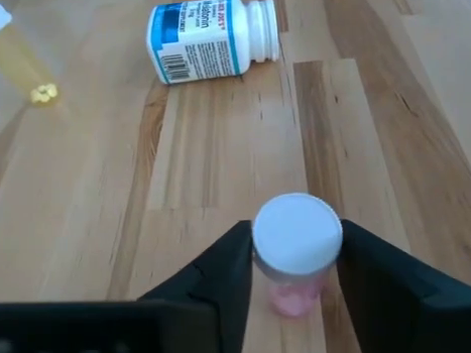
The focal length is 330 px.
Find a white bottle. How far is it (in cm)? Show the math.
Position in the image: (208, 40)
Opposite edges: (147, 46), (277, 30)
Apparent size = sqrt((277 - 147)**2 + (46 - 30)**2) = 131 px
Physical size ~ 8.3 cm
Distance = focal length * physical size / apparent size = 330 * 8.3 / 131 = 20.9 cm
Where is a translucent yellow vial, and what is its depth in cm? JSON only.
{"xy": [8, 50], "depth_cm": 19.5}
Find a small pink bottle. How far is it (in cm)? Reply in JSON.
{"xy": [293, 279], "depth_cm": 8.8}
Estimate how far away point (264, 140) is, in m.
0.195
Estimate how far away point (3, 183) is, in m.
0.191
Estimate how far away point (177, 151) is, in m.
0.195
